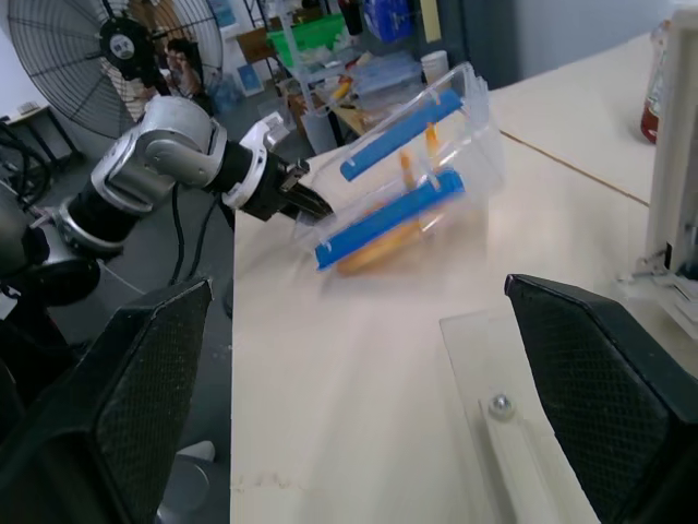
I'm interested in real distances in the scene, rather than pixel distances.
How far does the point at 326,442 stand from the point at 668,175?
255 millimetres

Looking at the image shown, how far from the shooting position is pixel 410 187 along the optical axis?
341mm

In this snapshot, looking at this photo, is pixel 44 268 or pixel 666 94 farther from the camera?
pixel 44 268

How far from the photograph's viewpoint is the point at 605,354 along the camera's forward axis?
0.220 feet

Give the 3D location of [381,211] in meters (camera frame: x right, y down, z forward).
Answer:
(0.032, -0.039, 0.346)

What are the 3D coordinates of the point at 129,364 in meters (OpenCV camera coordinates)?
(-0.031, 0.015, 0.063)

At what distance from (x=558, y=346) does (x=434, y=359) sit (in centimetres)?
22.8

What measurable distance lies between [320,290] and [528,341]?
327 millimetres

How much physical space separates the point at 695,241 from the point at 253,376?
31.1 cm

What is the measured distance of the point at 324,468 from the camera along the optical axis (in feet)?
0.852

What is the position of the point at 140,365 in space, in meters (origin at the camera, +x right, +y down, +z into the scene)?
(-0.031, 0.016, 0.066)

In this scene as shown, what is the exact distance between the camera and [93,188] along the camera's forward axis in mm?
379

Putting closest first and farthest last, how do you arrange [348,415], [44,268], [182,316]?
1. [182,316]
2. [348,415]
3. [44,268]

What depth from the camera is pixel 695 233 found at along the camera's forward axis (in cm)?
24.6

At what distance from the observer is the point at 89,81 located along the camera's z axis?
111.2 centimetres

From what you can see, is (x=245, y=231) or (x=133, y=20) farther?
(x=133, y=20)

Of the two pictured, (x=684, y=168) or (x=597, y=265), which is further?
(x=597, y=265)

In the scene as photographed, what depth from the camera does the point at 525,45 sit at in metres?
1.064

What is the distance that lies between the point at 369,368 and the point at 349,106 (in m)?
1.162

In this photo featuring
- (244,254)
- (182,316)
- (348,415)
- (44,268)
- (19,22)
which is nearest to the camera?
(182,316)

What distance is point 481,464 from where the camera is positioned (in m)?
0.231

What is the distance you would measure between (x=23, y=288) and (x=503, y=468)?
0.392 metres

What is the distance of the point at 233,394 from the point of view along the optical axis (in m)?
0.334
